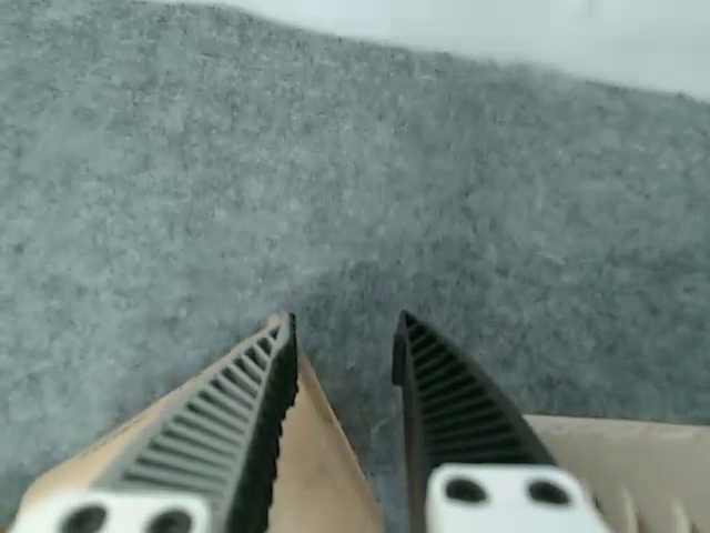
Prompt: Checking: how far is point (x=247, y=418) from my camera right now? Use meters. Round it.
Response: 0.10 m

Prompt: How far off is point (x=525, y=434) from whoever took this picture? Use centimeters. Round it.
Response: 9 cm

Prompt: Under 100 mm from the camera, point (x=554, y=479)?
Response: yes

